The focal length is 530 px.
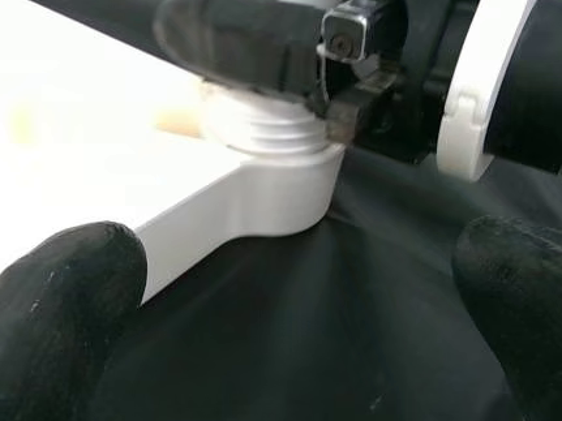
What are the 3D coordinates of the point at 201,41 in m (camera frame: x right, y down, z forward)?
(-0.025, -0.054, 0.168)

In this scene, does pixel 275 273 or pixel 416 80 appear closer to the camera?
pixel 416 80

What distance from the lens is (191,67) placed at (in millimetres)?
183

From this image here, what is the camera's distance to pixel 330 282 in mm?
218

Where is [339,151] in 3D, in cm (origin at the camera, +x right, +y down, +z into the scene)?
(2.4, -2.4, 21.6)

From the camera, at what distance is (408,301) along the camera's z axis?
0.700 feet

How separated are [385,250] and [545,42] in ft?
0.419

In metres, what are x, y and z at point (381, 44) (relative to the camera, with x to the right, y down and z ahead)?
(0.025, -0.042, 0.133)

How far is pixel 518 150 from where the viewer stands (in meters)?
0.132

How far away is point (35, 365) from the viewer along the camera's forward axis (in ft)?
0.199

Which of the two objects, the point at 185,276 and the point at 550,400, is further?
the point at 185,276

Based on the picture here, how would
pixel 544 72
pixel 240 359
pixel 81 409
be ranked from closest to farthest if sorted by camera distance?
pixel 81 409 → pixel 544 72 → pixel 240 359

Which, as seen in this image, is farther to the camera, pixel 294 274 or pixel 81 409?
pixel 294 274

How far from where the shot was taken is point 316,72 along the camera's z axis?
0.144 meters

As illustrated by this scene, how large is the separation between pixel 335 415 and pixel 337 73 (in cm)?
10.8

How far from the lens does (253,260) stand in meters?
0.222

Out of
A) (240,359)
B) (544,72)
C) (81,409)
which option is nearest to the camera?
(81,409)

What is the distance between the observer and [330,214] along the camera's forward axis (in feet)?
0.818

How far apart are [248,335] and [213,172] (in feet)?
0.200

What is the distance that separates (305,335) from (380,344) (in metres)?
0.027

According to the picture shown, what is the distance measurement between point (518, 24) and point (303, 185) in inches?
4.29

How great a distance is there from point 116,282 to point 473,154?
90mm

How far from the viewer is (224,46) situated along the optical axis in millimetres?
162
